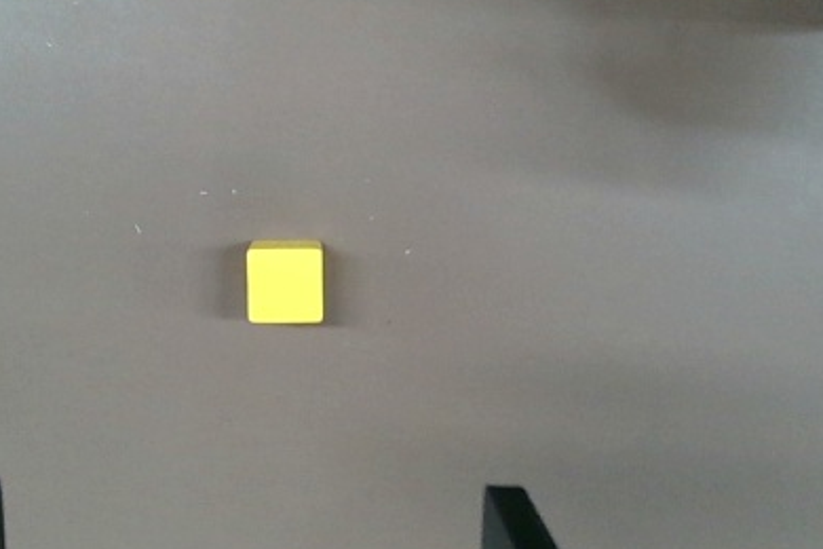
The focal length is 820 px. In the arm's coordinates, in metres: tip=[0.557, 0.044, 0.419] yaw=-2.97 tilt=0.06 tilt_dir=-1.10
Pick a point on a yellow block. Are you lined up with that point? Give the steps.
Yellow block: at (283, 267)
Going straight down, the gripper lands at: (294, 266)
Error right in the image: about -0.007 m
Error up in the image: about 0.000 m
Image right, in the arm's axes = (cos(yaw), sin(yaw)) = (cos(-2.97), sin(-2.97)) = (-0.985, -0.171)
Image up, in the arm's axes = (-sin(yaw), cos(yaw)) = (0.171, -0.985)
Move = error right * image right + error up * image up = -0.007 * (-0.985, -0.171) + 0.000 * (0.171, -0.985) = (0.007, 0.001) m
New position = tip + move = (0.557, 0.044) + (0.007, 0.001) = (0.564, 0.045) m
Distance to move = sqrt(0.007^2 + 0.001^2) = 0.007 m
Lined up (within 0.02 m)? 0.007 < 0.02, so yes
